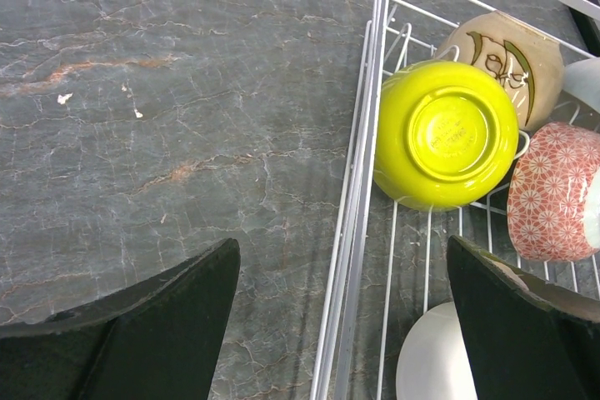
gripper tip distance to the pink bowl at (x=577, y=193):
19 centimetres.
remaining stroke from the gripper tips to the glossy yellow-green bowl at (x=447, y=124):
10 centimetres.
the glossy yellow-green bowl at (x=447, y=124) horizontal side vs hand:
Right.
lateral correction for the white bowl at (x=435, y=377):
Right: 5 centimetres.
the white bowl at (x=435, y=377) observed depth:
20 centimetres.
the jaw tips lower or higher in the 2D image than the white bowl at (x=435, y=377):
Higher.
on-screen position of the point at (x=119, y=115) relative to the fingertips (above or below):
Above.
